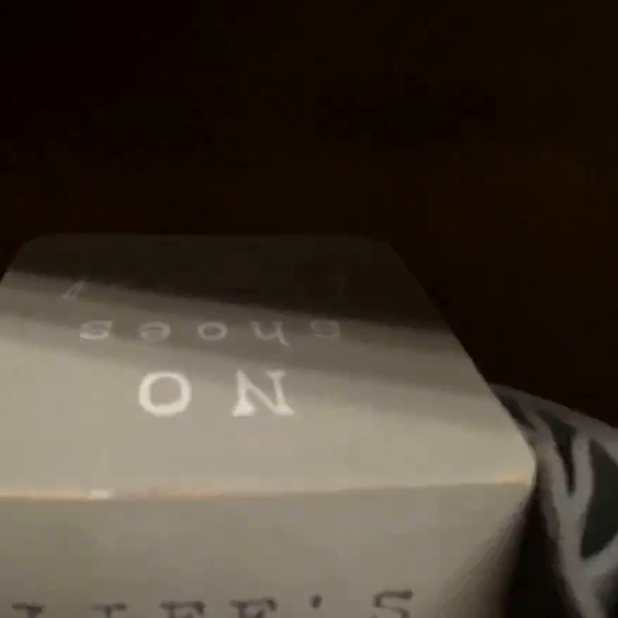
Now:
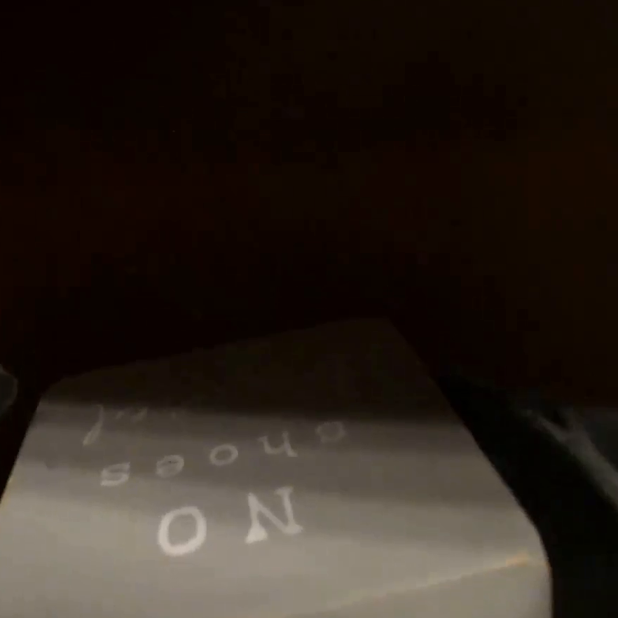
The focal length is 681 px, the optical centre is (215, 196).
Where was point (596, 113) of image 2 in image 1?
[513, 114]
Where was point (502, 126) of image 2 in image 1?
[428, 124]
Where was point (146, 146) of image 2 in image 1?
[109, 134]
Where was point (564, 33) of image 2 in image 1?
[484, 40]
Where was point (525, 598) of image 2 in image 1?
moved
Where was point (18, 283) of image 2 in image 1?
out of view
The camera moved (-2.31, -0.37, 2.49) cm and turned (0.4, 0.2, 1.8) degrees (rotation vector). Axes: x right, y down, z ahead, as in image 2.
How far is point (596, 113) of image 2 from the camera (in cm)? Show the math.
Same point in image 1: (513, 114)
Lens distortion: too large to triangulate
Depth by eye: about 23.7 cm
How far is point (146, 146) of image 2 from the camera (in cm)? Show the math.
Same point in image 1: (109, 134)
Lens distortion: small
Corrected for the turn = (109, 134) rotated by (-0.4, -0.2, -1.8) degrees = (105, 142)
Shift in x = 105 - 146 = -41 px
Pixels from centre = 105 - 215 = -110 px
Depth = (focal length * move right - pixels from centre * move ahead) / shift = (681 * (-2.31) - (-110) * 2.49) / (-41) = (-1573.11 - (-273.9)) / (-41) = -1299.21 / (-41) = 31.7 cm
